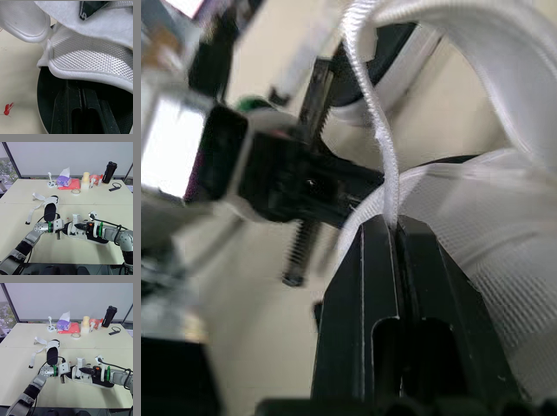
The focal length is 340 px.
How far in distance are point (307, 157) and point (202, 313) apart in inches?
8.73

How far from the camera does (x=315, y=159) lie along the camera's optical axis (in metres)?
0.163

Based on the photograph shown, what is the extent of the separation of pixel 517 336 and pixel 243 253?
259 mm

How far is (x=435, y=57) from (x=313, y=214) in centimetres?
13.4

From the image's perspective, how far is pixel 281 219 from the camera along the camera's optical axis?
0.178m

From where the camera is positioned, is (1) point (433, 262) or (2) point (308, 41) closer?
(1) point (433, 262)

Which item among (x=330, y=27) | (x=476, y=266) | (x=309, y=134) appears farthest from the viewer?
(x=330, y=27)

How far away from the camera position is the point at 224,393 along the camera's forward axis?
242 millimetres

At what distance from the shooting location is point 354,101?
225mm

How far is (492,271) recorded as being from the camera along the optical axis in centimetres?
8.1

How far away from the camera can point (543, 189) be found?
10.2 centimetres

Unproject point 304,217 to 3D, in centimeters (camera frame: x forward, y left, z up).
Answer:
(17.8, 2.3, -0.5)

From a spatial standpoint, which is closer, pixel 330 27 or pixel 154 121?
pixel 154 121

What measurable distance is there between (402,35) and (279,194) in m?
0.137

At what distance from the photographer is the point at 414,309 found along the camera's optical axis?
6.2cm

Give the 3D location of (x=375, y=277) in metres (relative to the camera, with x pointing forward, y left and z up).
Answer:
(0.065, -0.005, -0.013)

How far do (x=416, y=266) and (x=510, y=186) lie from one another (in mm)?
56

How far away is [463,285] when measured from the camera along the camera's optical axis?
0.066 metres

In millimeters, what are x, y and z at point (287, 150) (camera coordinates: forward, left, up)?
(158, 29, 27)

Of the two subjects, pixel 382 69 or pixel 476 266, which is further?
pixel 382 69

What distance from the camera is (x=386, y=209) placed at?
0.093 metres

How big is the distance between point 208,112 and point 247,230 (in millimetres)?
196

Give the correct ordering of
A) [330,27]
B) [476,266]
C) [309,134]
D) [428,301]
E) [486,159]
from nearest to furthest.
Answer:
[428,301] < [476,266] < [486,159] < [309,134] < [330,27]
